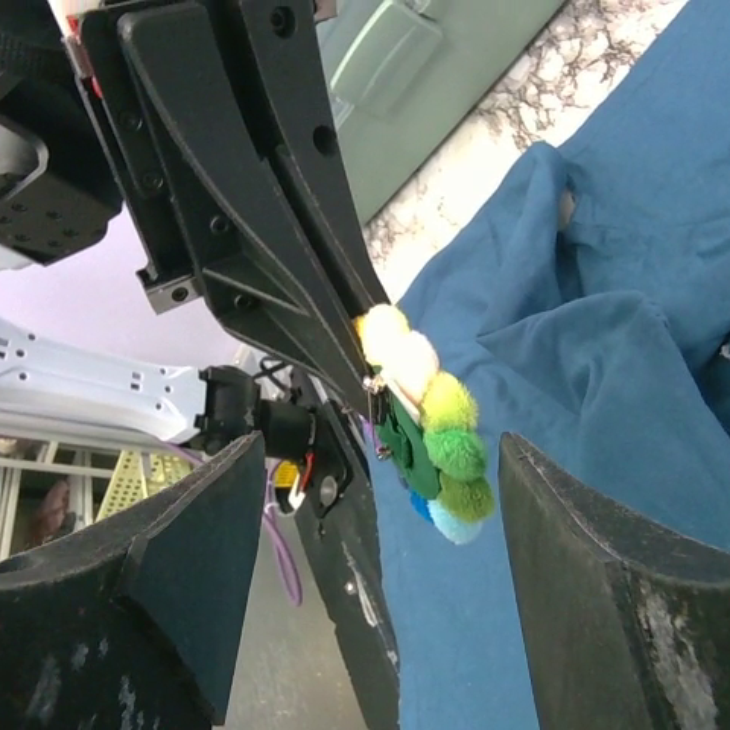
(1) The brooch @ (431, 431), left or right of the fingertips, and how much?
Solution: right: 12 mm
